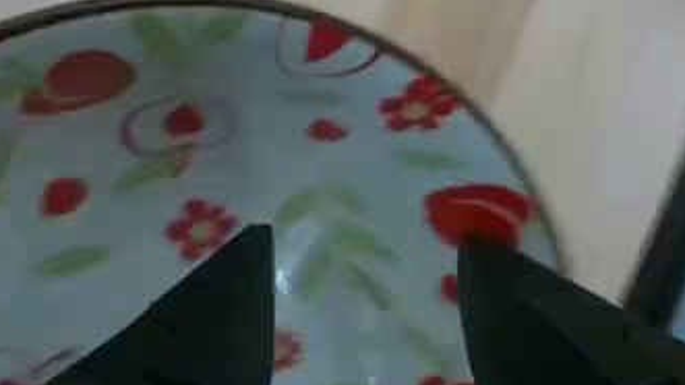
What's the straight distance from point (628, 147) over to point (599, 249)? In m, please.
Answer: 0.028 m
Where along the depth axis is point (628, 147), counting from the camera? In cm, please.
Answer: 17.7 cm
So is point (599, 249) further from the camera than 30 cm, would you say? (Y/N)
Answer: N
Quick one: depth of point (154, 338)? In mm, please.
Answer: 69 mm
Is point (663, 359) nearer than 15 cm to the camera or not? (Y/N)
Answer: Y
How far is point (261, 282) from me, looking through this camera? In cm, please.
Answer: 8.9 cm
